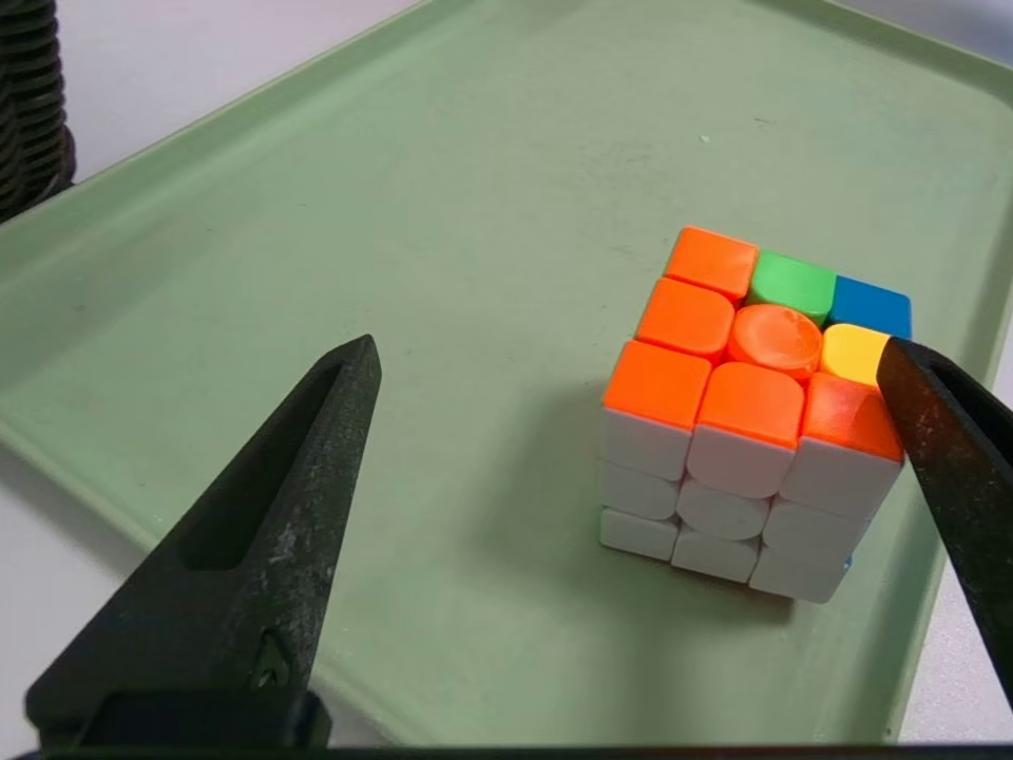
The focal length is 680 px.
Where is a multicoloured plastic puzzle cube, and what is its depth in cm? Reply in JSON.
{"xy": [751, 452], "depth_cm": 12.5}
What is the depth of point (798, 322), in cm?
13.8
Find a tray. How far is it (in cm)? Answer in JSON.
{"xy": [437, 196], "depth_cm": 24.2}
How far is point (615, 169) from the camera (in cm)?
26.3
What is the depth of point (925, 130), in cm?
30.2
